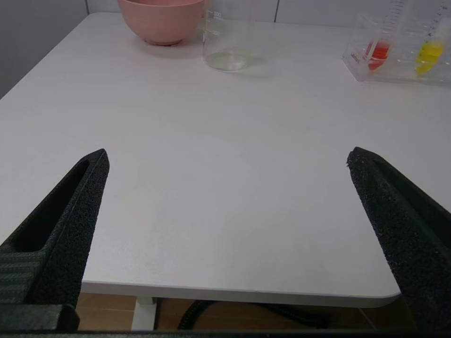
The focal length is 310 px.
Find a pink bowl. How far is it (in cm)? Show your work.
Location: (162, 20)
Edge pixels: (126, 22), (198, 22)
Size in pixels = 198 - 126 = 72 px
Physical size ≈ 11.9 cm
Distance from the camera = focal length * physical size / size in pixels = 310 * 11.9 / 72 = 51.2 cm
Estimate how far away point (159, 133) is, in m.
0.34
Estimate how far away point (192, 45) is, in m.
0.53
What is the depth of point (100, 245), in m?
0.24
